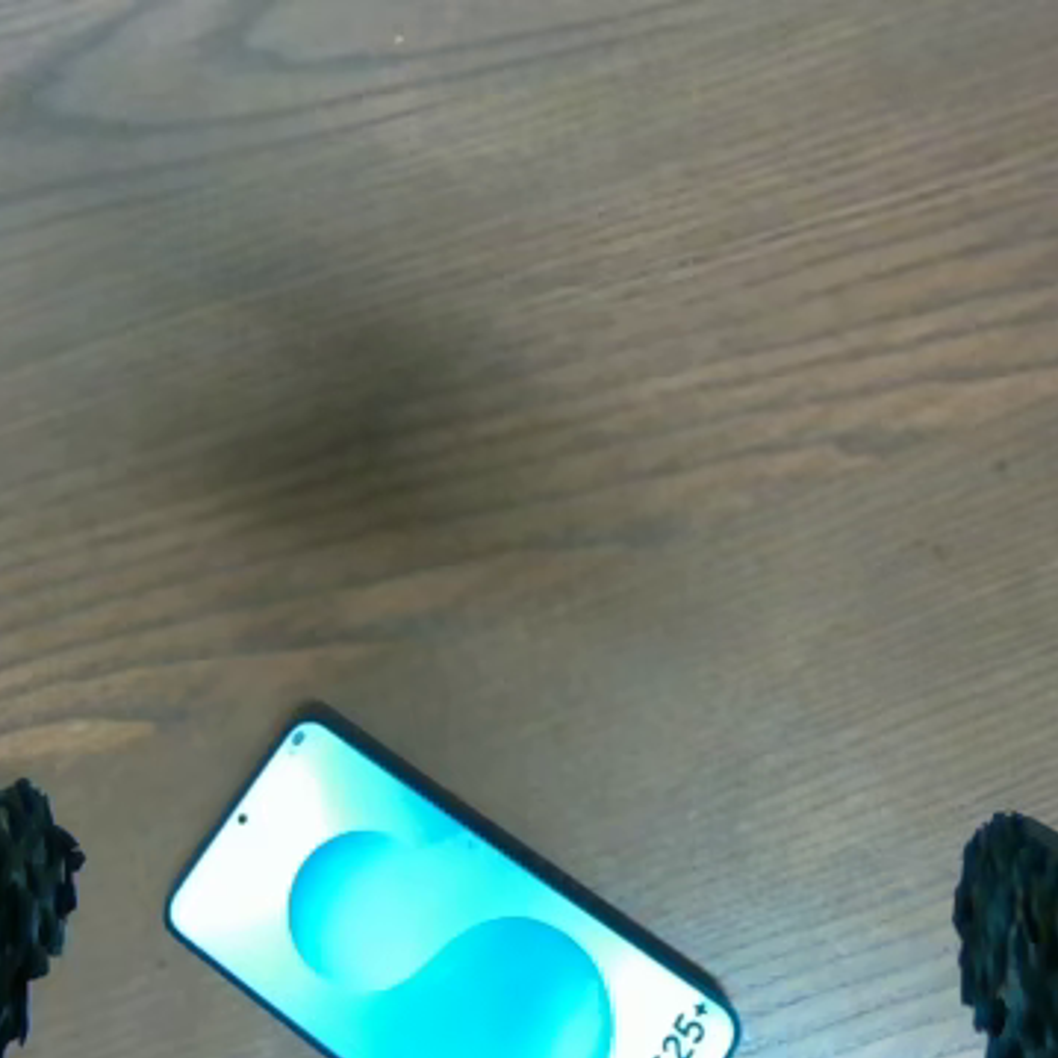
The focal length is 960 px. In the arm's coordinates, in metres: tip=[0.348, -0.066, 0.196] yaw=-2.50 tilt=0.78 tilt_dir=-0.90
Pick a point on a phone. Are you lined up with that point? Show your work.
Phone: at (408, 938)
Where the gripper would land if lowered straight down: (525, 859)
Gap right in the picture ≈ -0.033 m
Gap up in the picture ≈ -0.023 m
Picture right, in the arm's axes = (cos(yaw), sin(yaw)) = (cos(-2.50), sin(-2.50)) = (-0.801, -0.598)
Picture up, in the arm's axes = (-sin(yaw), cos(yaw)) = (0.598, -0.801)
Move = gap right * picture right + gap up * picture up = -0.033 * (-0.801, -0.598) + (-0.023) * (0.598, -0.801) = (0.013, 0.038) m
New position = tip + move = (0.348, -0.066) + (0.013, 0.038) = (0.361, -0.028) m
Distance to move = sqrt(0.013^2 + 0.038^2) = 0.040 m
Lined up (within 0.02 m)? 0.040 >= 0.02, so no
